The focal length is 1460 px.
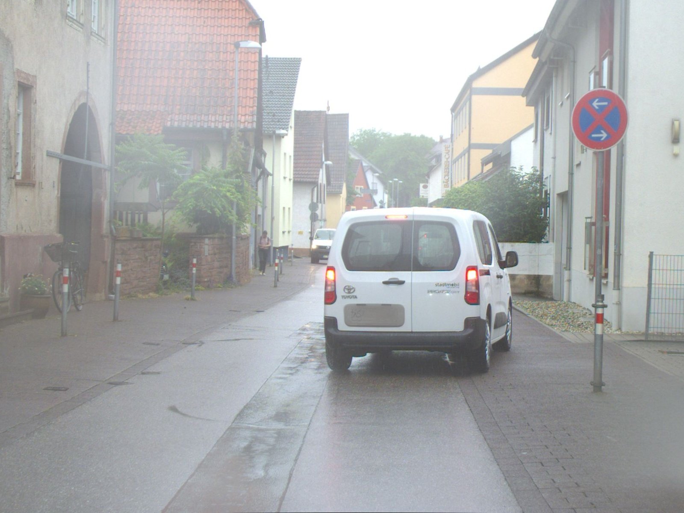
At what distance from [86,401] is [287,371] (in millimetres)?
3148

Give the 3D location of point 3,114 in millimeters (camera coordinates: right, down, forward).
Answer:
(-4918, -2050, 21266)

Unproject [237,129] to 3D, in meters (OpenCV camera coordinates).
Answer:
(-2.81, -3.37, 39.23)

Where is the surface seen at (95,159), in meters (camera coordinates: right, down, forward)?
(-4.90, -1.92, 29.10)

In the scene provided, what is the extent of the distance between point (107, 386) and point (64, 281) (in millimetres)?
8784

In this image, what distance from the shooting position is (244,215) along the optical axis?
37715mm

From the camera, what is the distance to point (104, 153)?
29087 mm

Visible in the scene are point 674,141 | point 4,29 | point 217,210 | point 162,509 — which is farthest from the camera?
point 217,210

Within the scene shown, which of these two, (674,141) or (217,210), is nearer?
(674,141)

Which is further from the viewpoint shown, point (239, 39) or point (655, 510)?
point (239, 39)

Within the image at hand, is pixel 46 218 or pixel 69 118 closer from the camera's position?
pixel 46 218

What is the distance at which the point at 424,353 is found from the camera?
15.4 metres

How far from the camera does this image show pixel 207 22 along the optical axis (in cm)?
4202

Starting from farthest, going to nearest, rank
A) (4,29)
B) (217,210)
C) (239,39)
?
(239,39) → (217,210) → (4,29)

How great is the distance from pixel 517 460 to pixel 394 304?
5.33 m

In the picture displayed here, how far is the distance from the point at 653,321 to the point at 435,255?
8.61m

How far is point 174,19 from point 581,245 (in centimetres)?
1505

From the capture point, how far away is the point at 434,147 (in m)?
14.1

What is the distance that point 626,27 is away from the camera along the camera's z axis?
85.7 ft

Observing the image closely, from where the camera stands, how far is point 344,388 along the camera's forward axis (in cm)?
1495

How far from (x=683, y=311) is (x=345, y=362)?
9090 mm

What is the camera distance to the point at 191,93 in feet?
132

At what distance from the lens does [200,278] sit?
119 ft
